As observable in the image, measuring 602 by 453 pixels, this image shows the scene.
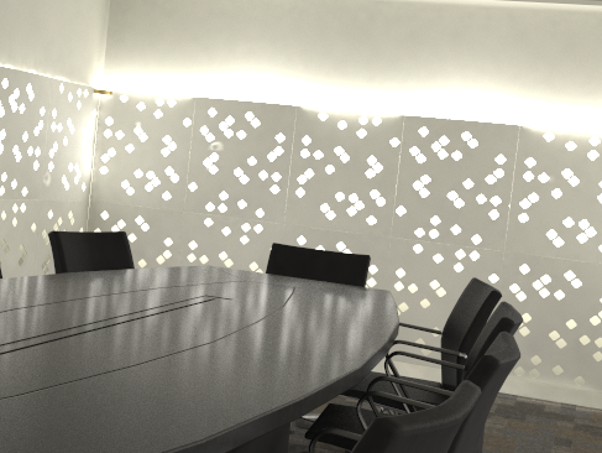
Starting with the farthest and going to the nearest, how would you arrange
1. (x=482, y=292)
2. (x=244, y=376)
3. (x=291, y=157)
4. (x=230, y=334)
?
(x=291, y=157), (x=482, y=292), (x=230, y=334), (x=244, y=376)

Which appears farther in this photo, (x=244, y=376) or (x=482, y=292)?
(x=482, y=292)

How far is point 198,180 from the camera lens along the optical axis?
618 cm

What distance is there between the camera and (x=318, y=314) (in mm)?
3200

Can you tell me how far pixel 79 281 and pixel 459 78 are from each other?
124 inches

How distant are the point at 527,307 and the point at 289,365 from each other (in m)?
3.60

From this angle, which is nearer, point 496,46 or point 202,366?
point 202,366

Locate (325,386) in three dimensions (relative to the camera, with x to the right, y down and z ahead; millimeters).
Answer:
(48, 316, 2170)

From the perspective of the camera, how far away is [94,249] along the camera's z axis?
4094 millimetres

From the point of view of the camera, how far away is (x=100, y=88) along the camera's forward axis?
21.2 feet

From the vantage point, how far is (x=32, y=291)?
3006mm

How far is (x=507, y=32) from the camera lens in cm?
586

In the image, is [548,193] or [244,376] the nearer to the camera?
[244,376]

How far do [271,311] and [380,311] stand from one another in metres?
0.44

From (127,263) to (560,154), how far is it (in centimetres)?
252

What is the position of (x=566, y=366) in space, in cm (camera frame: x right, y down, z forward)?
(135, 72, 570)

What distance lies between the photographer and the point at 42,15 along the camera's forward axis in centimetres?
570

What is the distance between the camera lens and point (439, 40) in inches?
234

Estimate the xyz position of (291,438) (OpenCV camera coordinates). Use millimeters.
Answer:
(-41, 845, 4372)

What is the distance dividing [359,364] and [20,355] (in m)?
0.76

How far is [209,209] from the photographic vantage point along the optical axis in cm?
632

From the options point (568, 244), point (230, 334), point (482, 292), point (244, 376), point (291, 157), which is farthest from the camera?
point (291, 157)

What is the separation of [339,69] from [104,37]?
1433 mm
